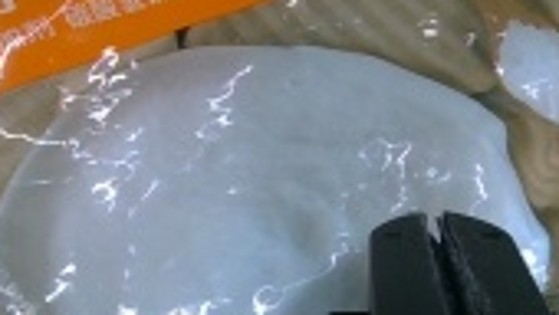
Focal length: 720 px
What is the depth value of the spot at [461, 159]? Roughly 5.0 inches
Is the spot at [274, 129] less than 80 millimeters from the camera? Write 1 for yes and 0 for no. 0
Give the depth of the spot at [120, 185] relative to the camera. Roughly 4.9 inches
